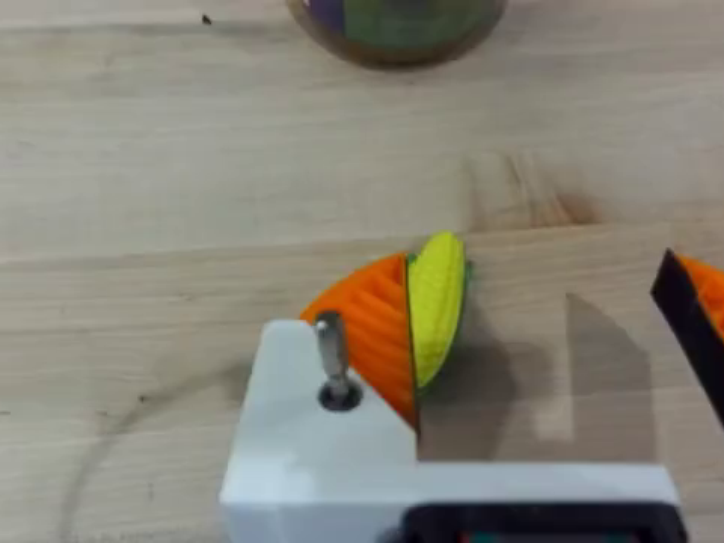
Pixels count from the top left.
I'd like the distance from the camera to the point at (x=64, y=223). Answer in a sentence.
The depth is 215 mm.
camera to the point at (x=80, y=386) distance pls
Tell me briefly.
Estimated at 210 mm.
Quick one: depth of the point at (x=166, y=344)? Tell me briefly.
Close to 213 mm.
how far is the point at (x=80, y=386) from the point at (x=9, y=447) in real life
Answer in a sentence.
That's roughly 31 mm.
Tell me how far into the scene the point at (x=9, y=447) sits, measured from the camera. Answer in a sentence.
The point at (x=9, y=447) sits about 207 mm away.
